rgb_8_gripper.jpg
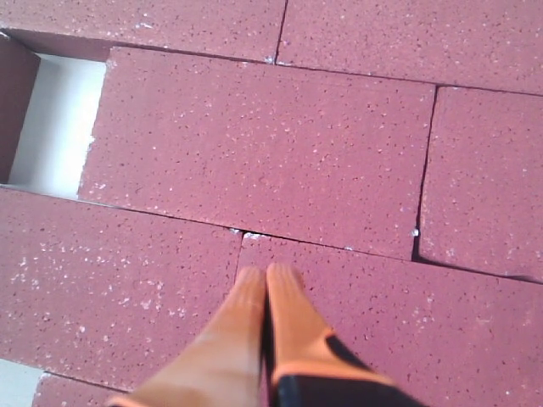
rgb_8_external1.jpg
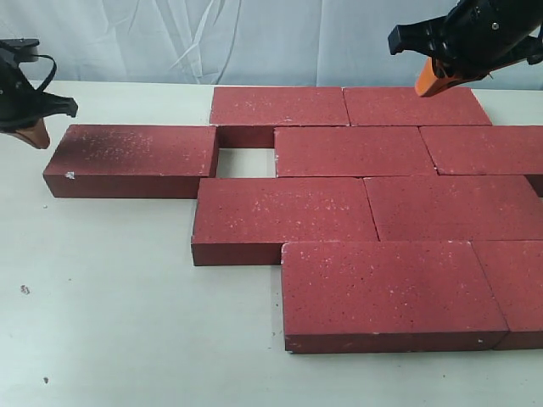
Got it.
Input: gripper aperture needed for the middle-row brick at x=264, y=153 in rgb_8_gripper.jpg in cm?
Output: 11.6
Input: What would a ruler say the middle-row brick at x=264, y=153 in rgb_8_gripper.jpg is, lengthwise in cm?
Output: 23.5
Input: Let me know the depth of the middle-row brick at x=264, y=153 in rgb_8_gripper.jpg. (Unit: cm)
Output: 29.1
